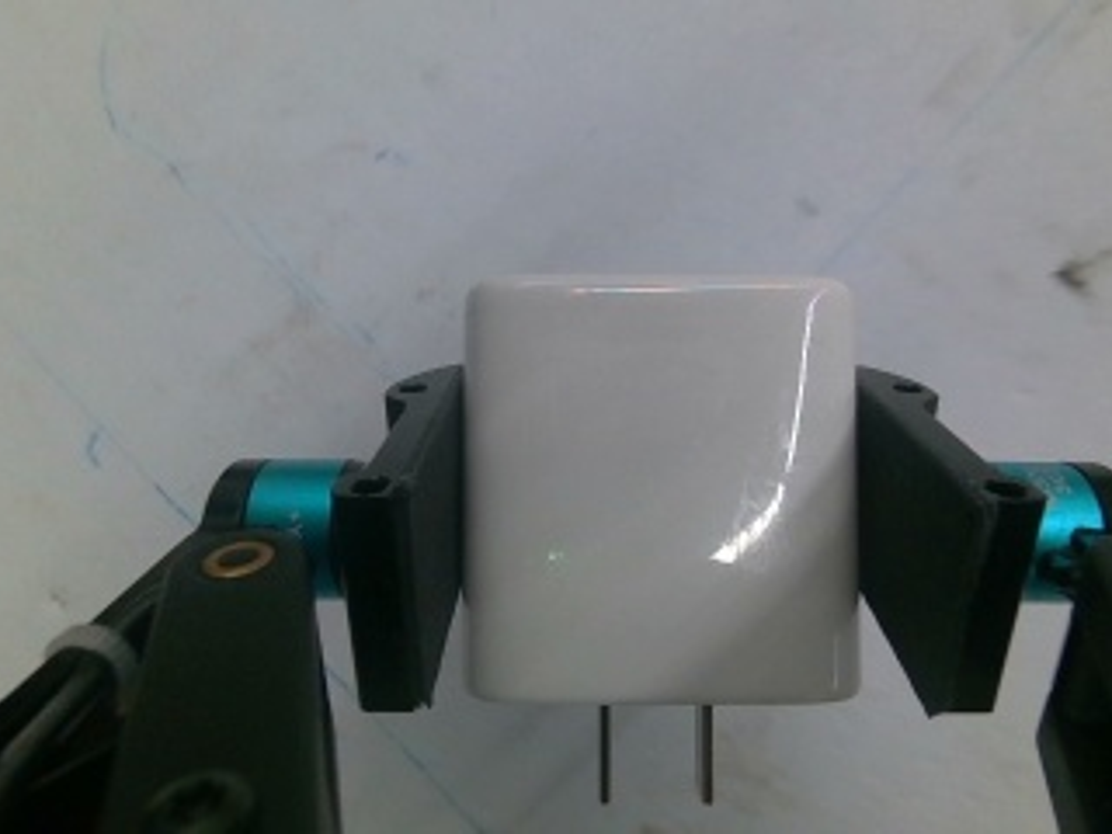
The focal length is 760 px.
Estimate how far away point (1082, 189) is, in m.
0.17
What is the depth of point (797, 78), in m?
0.17
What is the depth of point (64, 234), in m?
0.18
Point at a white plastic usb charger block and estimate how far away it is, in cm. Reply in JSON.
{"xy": [661, 592], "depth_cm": 8.8}
